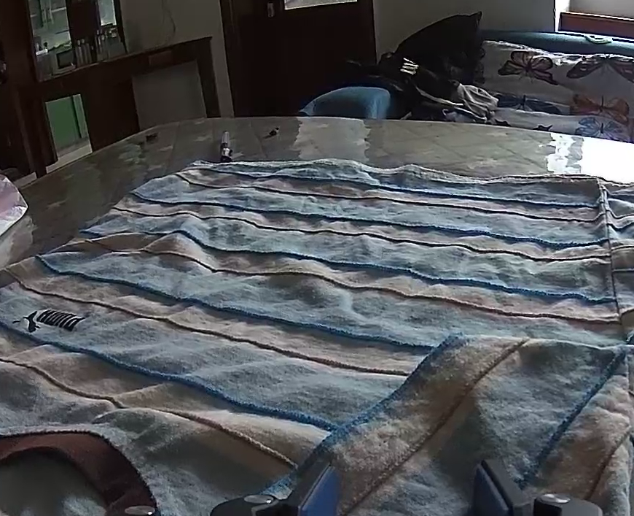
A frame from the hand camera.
Of the spot at (154, 300) and the spot at (508, 193), the more remote from the camera is the spot at (508, 193).
Behind the spot at (172, 217), at a greater camera distance, sits the spot at (212, 5), by 2257 mm.
Measured from the camera, the spot at (55, 401) is 231 mm away.
